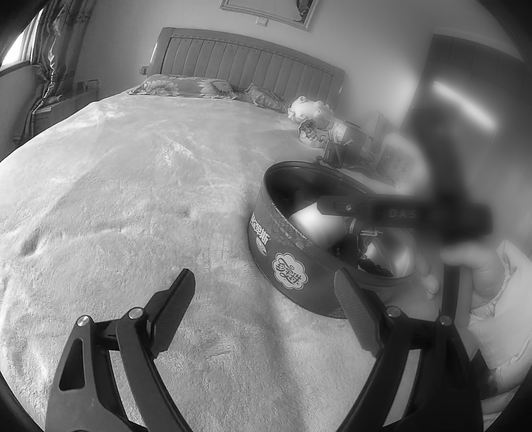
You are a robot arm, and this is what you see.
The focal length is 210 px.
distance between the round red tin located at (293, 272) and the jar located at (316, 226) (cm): 5.8
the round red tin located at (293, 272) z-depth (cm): 20.7
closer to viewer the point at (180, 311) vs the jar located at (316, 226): point at (180, 311)
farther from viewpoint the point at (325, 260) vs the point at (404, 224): point at (325, 260)
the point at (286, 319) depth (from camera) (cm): 19.9
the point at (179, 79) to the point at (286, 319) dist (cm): 154.2
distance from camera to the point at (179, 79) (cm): 110.5
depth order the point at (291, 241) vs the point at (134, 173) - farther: point at (134, 173)
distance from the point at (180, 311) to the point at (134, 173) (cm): 34.3
